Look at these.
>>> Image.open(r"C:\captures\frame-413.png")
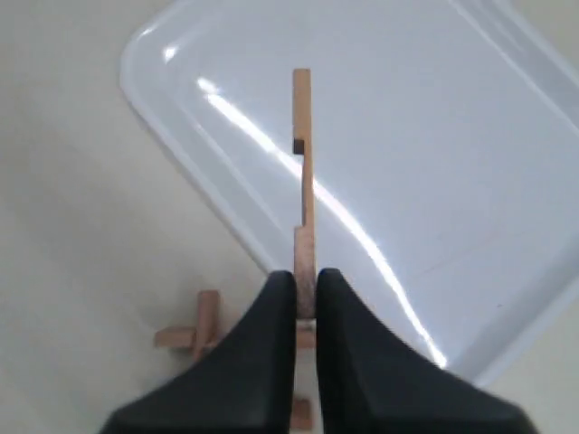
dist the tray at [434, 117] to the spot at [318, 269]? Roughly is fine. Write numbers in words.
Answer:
eleven centimetres
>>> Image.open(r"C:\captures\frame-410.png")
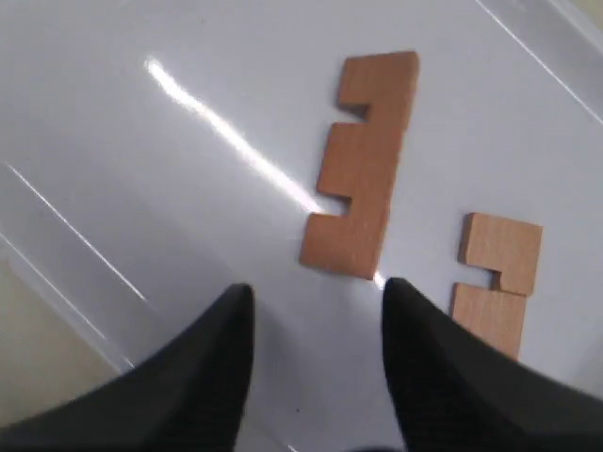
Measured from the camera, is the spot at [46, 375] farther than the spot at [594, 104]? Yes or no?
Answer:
no
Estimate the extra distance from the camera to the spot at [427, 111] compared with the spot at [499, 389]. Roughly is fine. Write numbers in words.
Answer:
ten centimetres
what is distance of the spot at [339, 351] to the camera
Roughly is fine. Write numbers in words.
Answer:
sixteen centimetres
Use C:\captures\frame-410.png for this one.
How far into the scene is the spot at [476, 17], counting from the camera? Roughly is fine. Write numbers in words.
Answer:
eighteen centimetres
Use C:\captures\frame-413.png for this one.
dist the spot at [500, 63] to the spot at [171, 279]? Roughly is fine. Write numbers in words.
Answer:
twenty-two centimetres
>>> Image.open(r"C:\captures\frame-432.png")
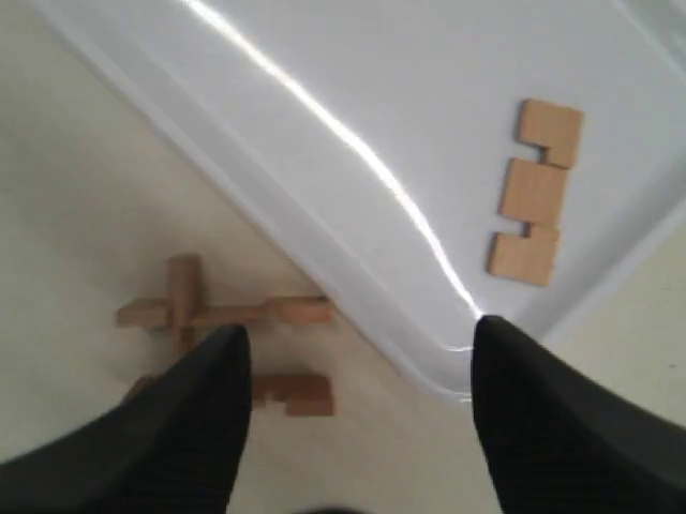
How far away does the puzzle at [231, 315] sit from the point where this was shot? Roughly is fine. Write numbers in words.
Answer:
twenty-one centimetres
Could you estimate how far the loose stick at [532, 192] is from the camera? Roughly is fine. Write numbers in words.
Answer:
twenty-two centimetres
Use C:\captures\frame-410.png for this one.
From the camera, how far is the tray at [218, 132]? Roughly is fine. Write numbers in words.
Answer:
sixteen centimetres
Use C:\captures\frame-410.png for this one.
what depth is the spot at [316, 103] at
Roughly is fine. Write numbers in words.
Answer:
seventeen centimetres
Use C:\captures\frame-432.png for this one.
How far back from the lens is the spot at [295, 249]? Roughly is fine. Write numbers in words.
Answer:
twenty-one centimetres
